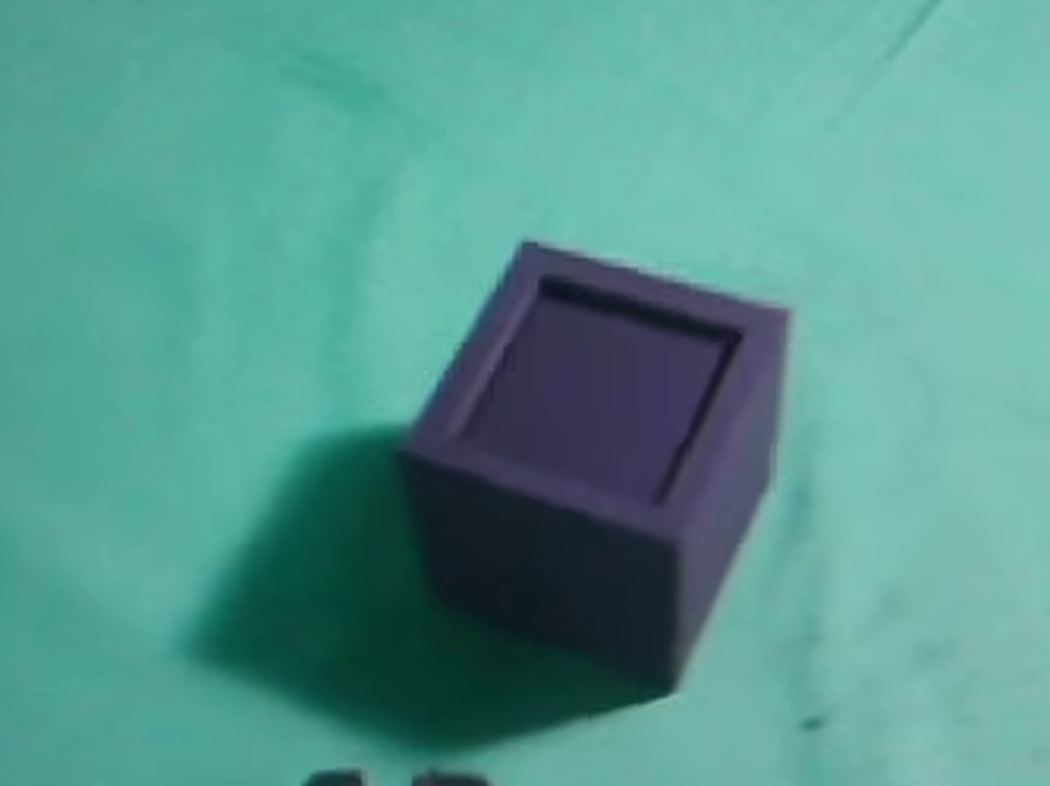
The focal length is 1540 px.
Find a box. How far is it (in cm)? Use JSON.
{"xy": [586, 460], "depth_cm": 40.5}
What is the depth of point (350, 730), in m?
0.45
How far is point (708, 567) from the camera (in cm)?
42.8
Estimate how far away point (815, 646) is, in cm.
44.9
